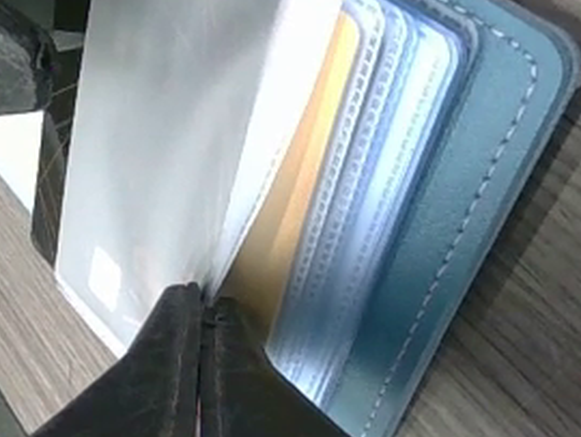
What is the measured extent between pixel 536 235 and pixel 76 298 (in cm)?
9.9

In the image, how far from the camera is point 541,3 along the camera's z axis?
10.7 cm

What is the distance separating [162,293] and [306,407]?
56 mm

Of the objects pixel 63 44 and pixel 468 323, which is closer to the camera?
pixel 468 323

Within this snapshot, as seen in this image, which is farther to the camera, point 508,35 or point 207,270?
point 207,270

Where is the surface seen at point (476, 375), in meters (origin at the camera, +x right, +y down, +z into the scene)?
(0.027, 0.023, 0.128)

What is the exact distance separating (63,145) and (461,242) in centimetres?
8.2

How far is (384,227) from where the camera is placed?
121mm

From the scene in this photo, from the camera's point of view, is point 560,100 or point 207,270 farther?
point 207,270

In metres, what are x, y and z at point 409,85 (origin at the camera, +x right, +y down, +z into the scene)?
(0.015, -0.017, 0.110)

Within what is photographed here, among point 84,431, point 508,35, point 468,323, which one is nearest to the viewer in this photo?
point 84,431

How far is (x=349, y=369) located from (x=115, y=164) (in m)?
0.056

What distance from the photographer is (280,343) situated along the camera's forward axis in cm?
13.8

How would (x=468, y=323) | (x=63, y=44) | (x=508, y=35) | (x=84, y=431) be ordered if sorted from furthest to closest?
(x=63, y=44), (x=468, y=323), (x=508, y=35), (x=84, y=431)

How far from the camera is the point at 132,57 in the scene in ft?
0.462

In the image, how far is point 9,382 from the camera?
0.255m

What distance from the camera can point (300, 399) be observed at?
0.314ft

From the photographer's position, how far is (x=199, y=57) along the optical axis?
0.130 meters

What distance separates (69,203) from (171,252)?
1.18 inches

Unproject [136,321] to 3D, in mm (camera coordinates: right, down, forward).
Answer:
(-30, 20, 160)

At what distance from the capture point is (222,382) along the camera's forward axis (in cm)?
10.0

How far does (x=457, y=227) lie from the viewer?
117mm
